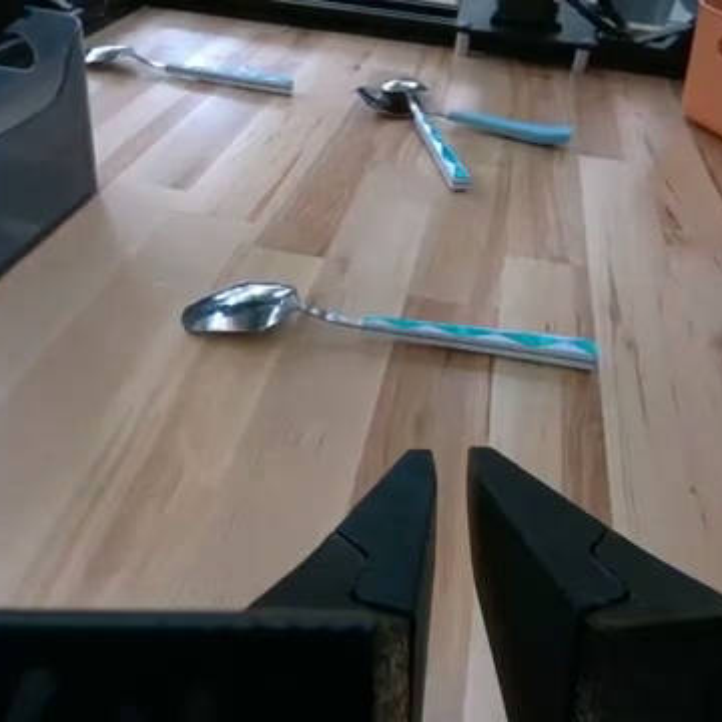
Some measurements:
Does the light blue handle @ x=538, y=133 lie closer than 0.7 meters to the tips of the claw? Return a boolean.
True
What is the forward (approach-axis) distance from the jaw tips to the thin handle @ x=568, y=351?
Close to 16.0 centimeters.
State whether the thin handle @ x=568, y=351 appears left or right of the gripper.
Right, as far as I can tell.
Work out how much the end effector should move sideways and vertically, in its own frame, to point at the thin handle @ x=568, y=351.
Go 6.0 centimeters to the right and 3.1 centimeters down.
